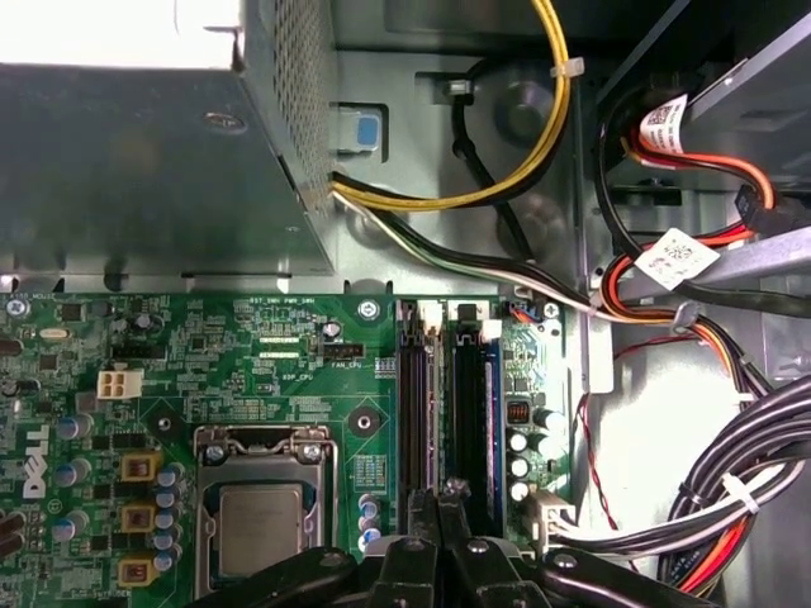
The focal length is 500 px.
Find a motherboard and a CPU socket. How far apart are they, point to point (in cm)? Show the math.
Motherboard: at (193, 440), depth ≈ 18.7 cm
CPU socket: at (266, 478), depth ≈ 18.5 cm
Gap in the image plane ≈ 3.1 cm
Depth gap = 18.7 - 18.5 = 0.2 cm
Distance = sqrt(gap in the image plane^2 + depth gap^2) = sqrt(3.1^2 + 0.2^2) = 3.1 cm
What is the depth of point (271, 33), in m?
0.075
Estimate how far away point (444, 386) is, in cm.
19.2
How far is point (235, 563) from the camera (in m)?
0.180
